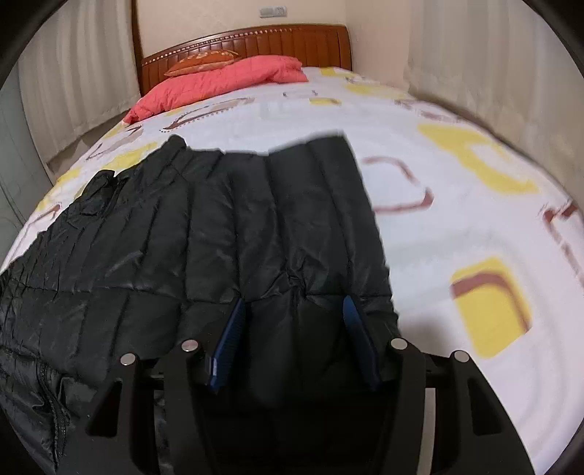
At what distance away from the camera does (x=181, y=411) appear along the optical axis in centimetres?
4.0

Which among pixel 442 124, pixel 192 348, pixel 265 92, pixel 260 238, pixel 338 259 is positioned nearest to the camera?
pixel 192 348

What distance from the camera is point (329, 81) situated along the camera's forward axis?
75.9 centimetres

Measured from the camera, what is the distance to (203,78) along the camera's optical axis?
0.717m

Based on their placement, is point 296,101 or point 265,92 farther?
point 265,92

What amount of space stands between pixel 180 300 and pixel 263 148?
0.799 ft

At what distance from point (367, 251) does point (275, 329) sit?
64mm

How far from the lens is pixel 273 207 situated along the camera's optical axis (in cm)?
15.4

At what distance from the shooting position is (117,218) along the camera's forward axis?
0.175 m

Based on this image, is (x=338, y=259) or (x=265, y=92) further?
(x=265, y=92)

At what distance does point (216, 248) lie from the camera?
14.2 cm

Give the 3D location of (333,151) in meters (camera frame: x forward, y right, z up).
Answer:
(0.175, 0.032, 0.080)

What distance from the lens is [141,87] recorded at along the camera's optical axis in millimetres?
885

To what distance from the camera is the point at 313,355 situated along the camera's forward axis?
9.3 cm

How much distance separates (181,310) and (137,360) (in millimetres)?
56

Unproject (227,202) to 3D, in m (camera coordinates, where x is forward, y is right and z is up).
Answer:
(0.170, -0.054, 0.035)

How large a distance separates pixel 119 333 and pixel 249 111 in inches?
20.14

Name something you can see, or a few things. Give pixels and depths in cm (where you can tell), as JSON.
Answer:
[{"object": "orange cushion", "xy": [204, 60]}, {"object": "coral-pink quilted garment", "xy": [219, 82], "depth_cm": 71.0}, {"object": "coat", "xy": [204, 234], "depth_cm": 15.1}, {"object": "ribbed wooden headboard", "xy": [256, 42]}]
